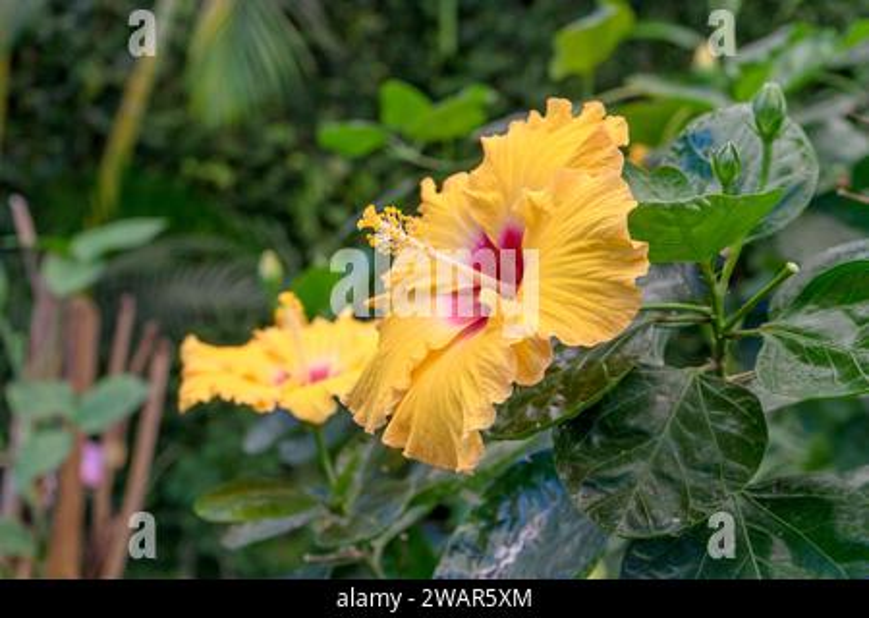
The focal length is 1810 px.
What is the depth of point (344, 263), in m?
0.865
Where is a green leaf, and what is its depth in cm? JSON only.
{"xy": [661, 450], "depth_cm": 66.9}
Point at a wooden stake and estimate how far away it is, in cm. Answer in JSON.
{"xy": [140, 460], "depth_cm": 128.0}
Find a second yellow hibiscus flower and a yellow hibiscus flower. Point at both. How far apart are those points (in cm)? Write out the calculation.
Second yellow hibiscus flower: at (280, 365), depth ≈ 84.4 cm
Yellow hibiscus flower: at (566, 280), depth ≈ 64.7 cm
Gap in the image plane ≈ 12.5 cm
Depth gap = 84.4 − 64.7 = 19.7 cm
Distance = √(gap in the image plane² + depth gap²) = √(12.5² + 19.7²) = 23.3 cm
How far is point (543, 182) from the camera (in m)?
0.672
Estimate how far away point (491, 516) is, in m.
0.737
